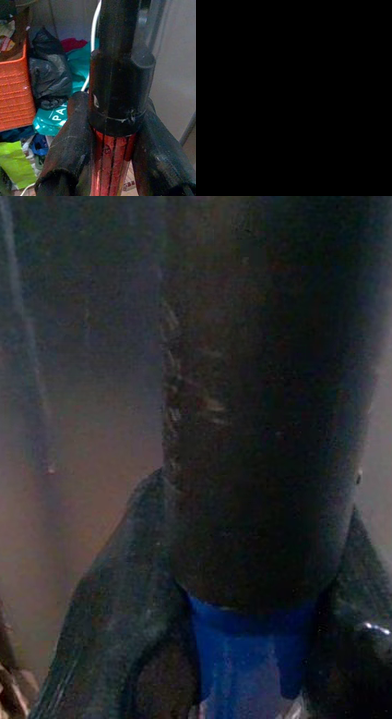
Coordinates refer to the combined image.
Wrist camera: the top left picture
the black plastic bag @ (50, 75) z-depth:
42.2 cm
camera depth of the grey metal panel @ (186, 69):
39.2 cm
the red handle @ (110, 163) ↔ the grey metal panel @ (186, 69) distance:
38.7 cm
sensor-to-spot at (116, 120) distance:
6.0 cm
camera-to-spot at (1, 56) distance:
41.2 cm
